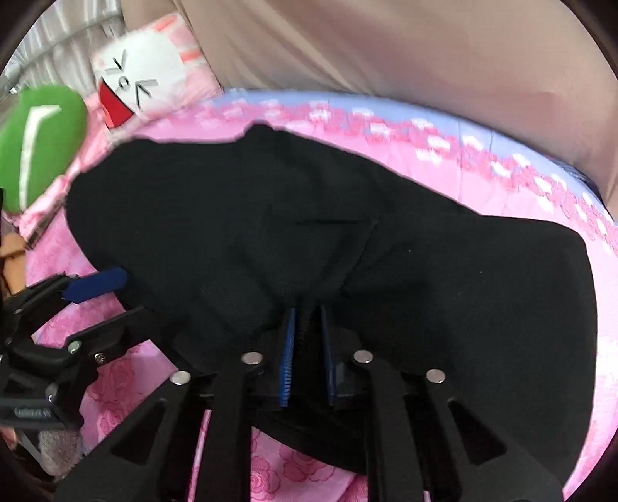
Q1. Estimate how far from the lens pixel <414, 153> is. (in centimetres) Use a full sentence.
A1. From the viewpoint of this photo, pixel <414, 153> is 27.7 centimetres away.

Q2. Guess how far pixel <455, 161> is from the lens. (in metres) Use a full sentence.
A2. Pixel <455, 161> sits 0.267 metres from the camera.

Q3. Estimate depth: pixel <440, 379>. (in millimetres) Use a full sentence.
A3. From the lens, pixel <440, 379> is about 63 millimetres away.

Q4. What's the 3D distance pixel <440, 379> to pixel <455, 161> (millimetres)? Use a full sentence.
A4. From pixel <440, 379> to pixel <455, 161> it is 309 millimetres.

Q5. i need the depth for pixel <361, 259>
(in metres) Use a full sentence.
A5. The range from the camera to pixel <361, 259> is 0.143 metres.

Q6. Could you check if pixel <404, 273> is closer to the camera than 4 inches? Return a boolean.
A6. false

